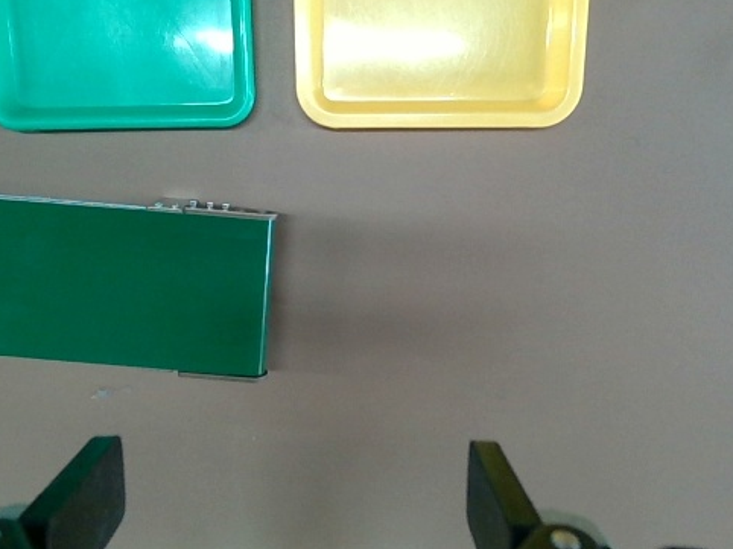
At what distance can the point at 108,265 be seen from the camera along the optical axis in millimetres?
518

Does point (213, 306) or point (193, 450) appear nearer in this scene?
point (213, 306)

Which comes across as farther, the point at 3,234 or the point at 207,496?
the point at 207,496

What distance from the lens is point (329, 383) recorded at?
2.076ft

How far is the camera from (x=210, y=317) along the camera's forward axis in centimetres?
53.6

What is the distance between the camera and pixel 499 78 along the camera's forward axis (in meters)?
0.559

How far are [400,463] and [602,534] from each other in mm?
252

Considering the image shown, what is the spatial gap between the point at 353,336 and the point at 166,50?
0.338 metres

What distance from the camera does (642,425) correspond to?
2.177ft

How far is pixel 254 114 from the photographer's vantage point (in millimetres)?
557

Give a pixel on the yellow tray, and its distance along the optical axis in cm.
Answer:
[580, 28], 52.9 cm

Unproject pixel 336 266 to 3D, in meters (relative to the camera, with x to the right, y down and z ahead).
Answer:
(-0.031, -0.008, 0.600)

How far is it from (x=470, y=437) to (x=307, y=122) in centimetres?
37.9

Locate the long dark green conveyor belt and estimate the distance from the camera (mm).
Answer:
(49,279), 517 mm

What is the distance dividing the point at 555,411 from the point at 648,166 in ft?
0.899

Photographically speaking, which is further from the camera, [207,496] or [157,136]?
[207,496]

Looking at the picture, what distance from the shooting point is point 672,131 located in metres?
0.582

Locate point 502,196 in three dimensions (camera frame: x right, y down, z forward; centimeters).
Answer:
(13.5, -7.8, 59.0)

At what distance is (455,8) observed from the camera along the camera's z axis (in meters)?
0.540
